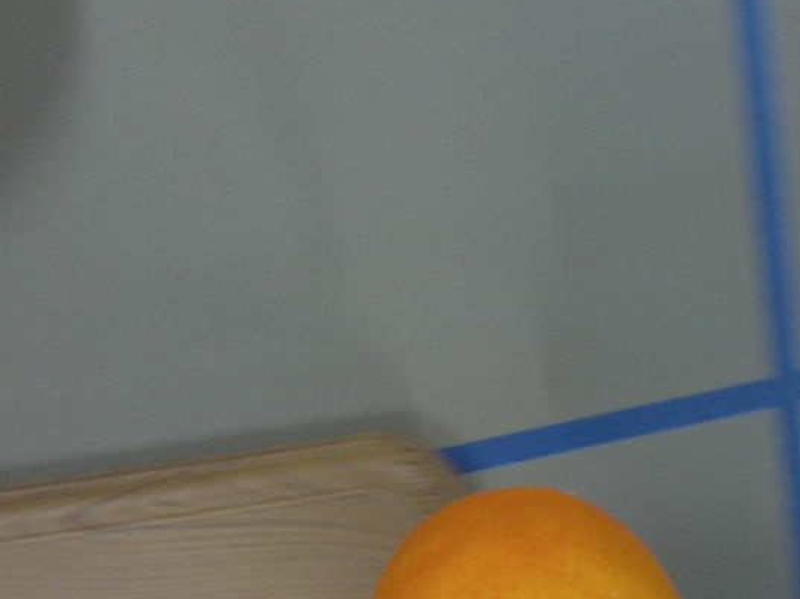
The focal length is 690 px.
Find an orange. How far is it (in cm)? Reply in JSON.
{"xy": [514, 568], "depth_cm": 13.9}
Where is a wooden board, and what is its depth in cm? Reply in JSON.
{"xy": [262, 549], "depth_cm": 22.3}
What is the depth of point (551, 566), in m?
0.14
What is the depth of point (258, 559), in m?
0.22
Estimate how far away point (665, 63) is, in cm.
23.8
